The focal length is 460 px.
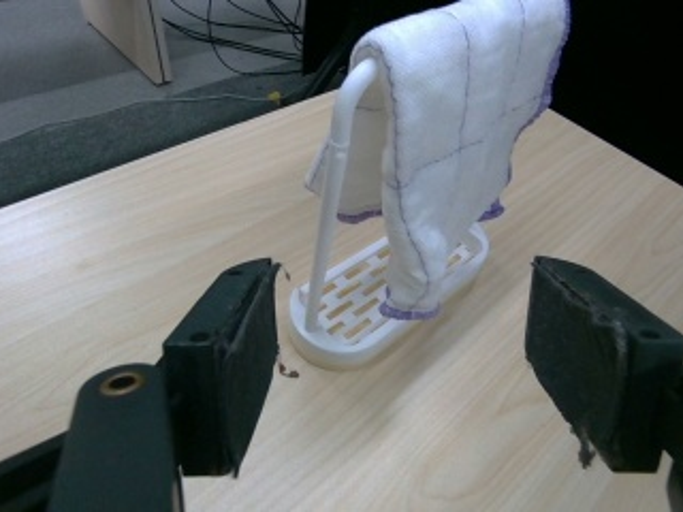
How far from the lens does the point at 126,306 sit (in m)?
0.307

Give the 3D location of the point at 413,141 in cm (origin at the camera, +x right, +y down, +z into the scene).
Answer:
(2.6, -4.2, 16.9)

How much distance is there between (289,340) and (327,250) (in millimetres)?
105

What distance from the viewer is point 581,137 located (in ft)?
1.654

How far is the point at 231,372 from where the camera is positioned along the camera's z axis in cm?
7.2

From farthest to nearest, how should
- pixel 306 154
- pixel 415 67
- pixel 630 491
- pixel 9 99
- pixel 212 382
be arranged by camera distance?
pixel 9 99, pixel 306 154, pixel 630 491, pixel 415 67, pixel 212 382

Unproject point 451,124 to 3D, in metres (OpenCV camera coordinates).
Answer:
(0.043, -0.052, 0.180)

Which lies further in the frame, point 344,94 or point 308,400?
point 308,400

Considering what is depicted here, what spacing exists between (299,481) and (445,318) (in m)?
0.144

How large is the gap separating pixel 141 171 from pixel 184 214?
2.51 inches

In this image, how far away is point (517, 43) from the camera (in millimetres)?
195

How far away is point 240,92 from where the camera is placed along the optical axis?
1.632 metres

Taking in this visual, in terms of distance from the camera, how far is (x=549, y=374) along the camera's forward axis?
0.287 feet

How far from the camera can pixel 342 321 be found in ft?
0.989

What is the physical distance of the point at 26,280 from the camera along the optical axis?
1.023 ft

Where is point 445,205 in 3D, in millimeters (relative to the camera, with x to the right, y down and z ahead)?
(47, -23, 207)

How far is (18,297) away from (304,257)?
184mm

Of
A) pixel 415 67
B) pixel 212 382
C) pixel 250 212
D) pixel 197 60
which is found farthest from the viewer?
pixel 197 60

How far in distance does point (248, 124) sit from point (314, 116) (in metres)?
0.067

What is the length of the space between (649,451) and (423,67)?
0.431 ft

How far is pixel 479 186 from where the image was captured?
0.774ft

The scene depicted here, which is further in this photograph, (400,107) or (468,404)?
(468,404)

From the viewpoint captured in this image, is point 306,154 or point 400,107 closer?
point 400,107
